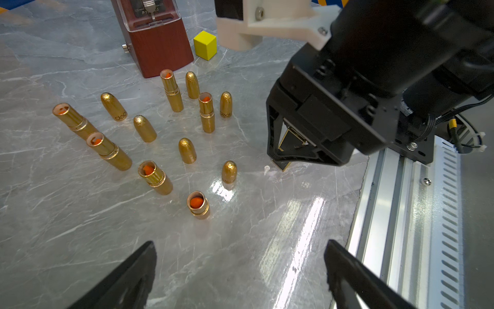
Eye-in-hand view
Looking down the gripper's axis, the fingertips are behind the wooden metronome at (150, 19) by 23.8 centimetres.
In this image, the wooden metronome at (150, 19) sits on the gripper's left.
The yellow block at (204, 40) sits 30.2 centimetres from the camera.
The lateral correction needed for the yellow block at (204, 40) is to the left.
